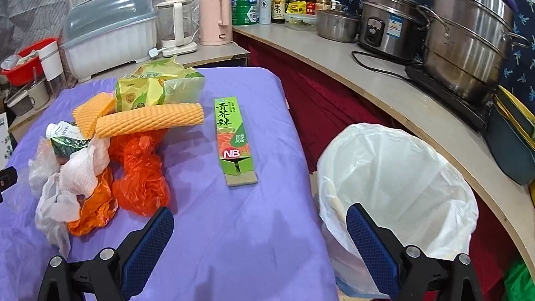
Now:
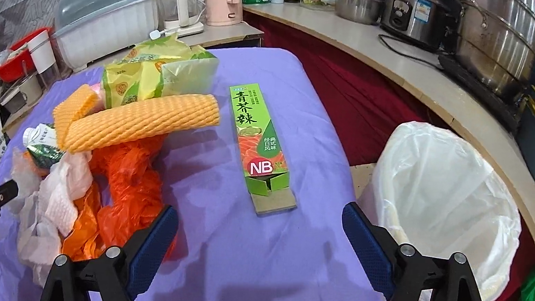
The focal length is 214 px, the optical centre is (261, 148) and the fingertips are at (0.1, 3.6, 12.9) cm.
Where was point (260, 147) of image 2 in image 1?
[232, 141]
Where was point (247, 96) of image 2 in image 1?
[227, 106]
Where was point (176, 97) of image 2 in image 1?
[174, 104]
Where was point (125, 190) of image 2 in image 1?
[136, 164]
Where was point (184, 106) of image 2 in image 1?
[179, 110]
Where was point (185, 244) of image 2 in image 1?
[176, 206]
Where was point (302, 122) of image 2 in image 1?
[269, 125]
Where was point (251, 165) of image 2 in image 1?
[225, 152]
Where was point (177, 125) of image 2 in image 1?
[175, 122]
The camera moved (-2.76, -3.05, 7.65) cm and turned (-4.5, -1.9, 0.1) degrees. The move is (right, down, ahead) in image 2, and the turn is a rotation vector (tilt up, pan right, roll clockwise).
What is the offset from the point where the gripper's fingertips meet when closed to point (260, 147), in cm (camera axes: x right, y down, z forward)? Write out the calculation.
Same point in image 1: (232, 141)
Lens distortion: small
Without the rotation = (232, 141) rotated by (4.5, 1.9, -0.1) degrees = (239, 124)
Shift in y = 124 - 147 = -23 px
Pixels from centre = 124 - 148 = -24 px
Depth = (focal length × move down - pixels from centre × move ahead) / shift = (214 × (-3.05) - (-24) × 7.65) / (-23) = (-652.7 - (-183.6)) / (-23) = -469.1 / (-23) = 20.4 cm
Right of the camera = (x - centre x) × depth / focal length = (260 - 261) × 20.4 / 214 = -0.1 cm
Down from the camera = (y - centre y) × depth / focal length = (147 - 148) × 20.4 / 214 = -0.1 cm
From the fingertips = (right, down, depth) - fingertips = (-0.1, -0.1, 20.4) - (0.1, 3.6, 12.9) = (-0.2, -3.7, 7.5) cm
If I closed now, would that point be between the fingertips? no
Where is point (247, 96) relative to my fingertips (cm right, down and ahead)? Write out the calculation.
Same point in image 1: (227, 106)
Lens distortion: too large to triangulate
Estimated depth ≈ 25.7 cm
Right of the camera ≈ -1.7 cm
Down from the camera ≈ -6.4 cm
From the fingertips = (right, down, depth) - fingertips = (-1.7, -6.4, 25.7) - (0.1, 3.6, 12.9) = (-1.8, -10.0, 12.8) cm
If I closed now, would that point be between the fingertips? no
